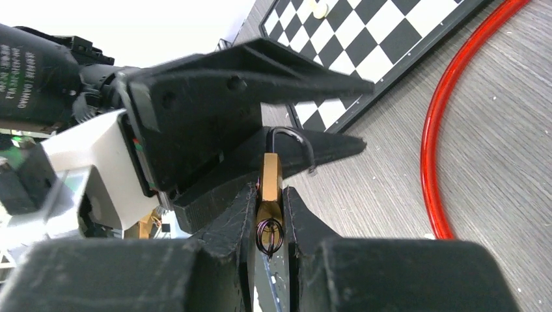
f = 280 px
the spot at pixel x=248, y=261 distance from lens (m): 0.078
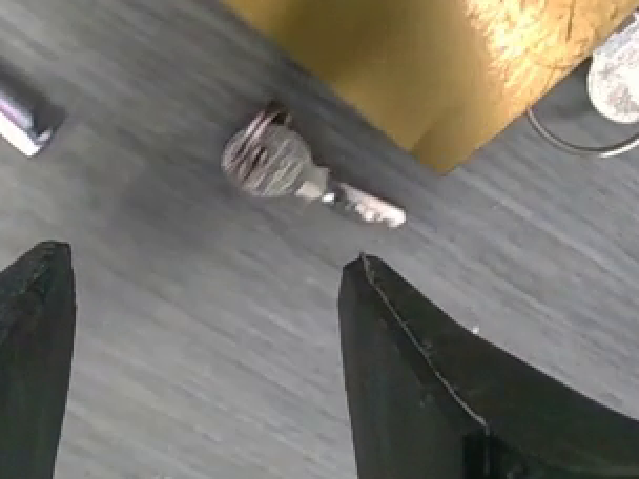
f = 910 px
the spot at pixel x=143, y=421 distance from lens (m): 0.184
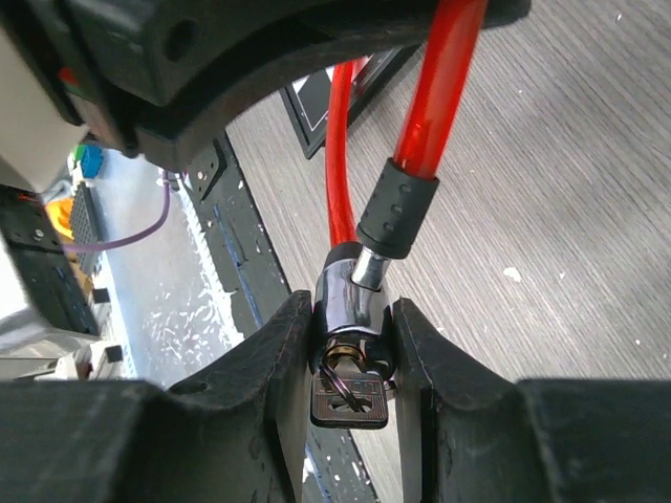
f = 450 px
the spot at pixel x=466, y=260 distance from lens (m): 0.267
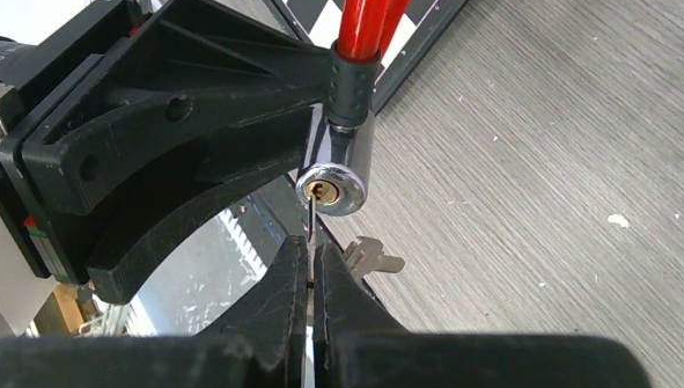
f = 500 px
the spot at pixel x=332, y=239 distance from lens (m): 0.448
